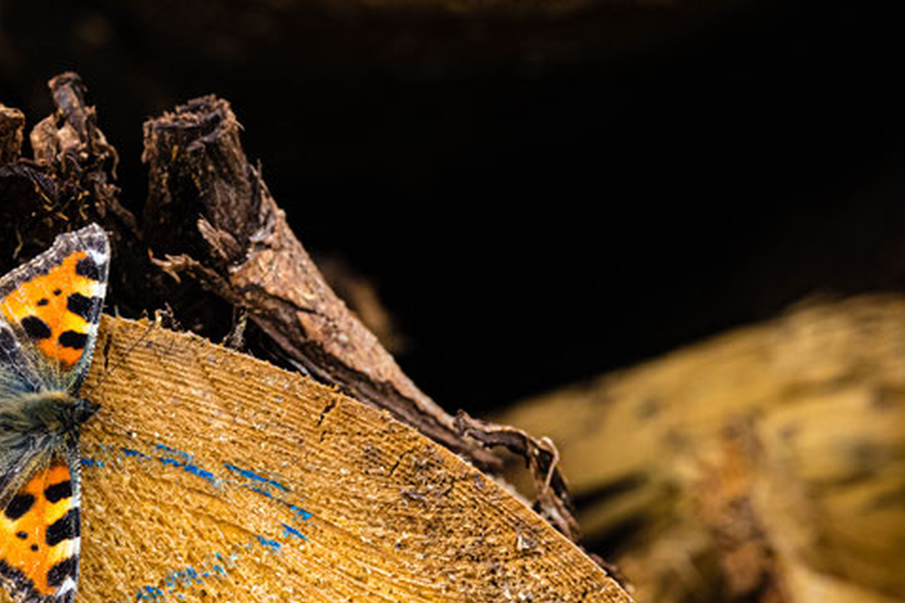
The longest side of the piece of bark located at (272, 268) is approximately 0.069 m.
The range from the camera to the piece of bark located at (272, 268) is 0.169 m.
